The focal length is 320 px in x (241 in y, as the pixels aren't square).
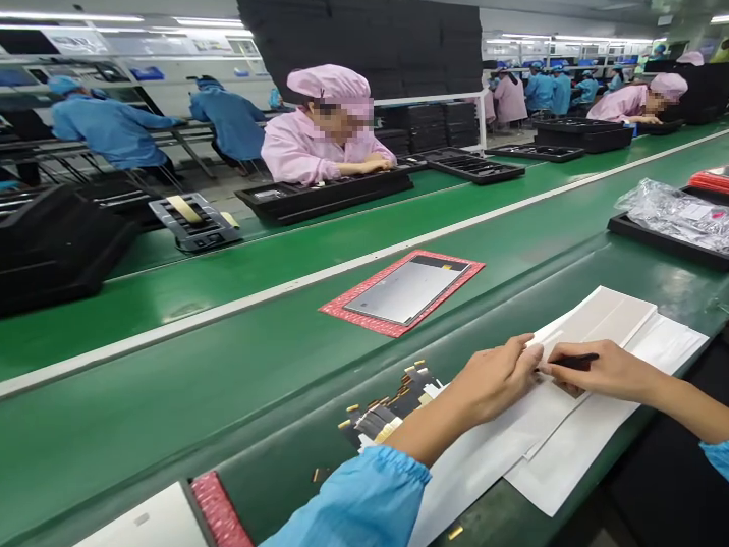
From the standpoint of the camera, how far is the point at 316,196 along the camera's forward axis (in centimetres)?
111.1

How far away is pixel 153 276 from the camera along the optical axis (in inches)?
40.42

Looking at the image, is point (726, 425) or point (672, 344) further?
point (672, 344)

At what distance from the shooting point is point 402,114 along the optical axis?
2.035 meters

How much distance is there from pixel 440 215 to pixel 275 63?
1571mm

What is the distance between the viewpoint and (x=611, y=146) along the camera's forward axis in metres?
1.213

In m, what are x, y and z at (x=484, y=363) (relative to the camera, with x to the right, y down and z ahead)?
(0.127, 0.135, 0.340)

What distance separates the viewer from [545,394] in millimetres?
348

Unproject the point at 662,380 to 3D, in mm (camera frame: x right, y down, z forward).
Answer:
(294, 152, 247)

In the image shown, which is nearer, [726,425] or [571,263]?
[726,425]

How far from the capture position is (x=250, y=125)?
3947mm

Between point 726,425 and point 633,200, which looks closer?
point 726,425

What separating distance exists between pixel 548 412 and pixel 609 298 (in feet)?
0.883

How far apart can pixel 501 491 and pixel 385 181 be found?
1092 mm

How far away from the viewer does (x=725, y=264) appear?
432 millimetres

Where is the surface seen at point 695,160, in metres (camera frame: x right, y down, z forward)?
(1.777, -0.863, 1.237)

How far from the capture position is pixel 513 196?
1.007 meters

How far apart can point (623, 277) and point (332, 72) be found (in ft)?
3.554

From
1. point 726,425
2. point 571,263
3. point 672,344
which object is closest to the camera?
point 726,425

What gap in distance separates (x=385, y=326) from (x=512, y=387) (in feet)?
0.963

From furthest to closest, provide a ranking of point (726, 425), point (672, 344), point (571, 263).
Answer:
1. point (571, 263)
2. point (672, 344)
3. point (726, 425)

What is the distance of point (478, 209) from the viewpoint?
0.969 metres

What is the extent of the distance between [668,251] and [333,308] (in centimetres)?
72.7
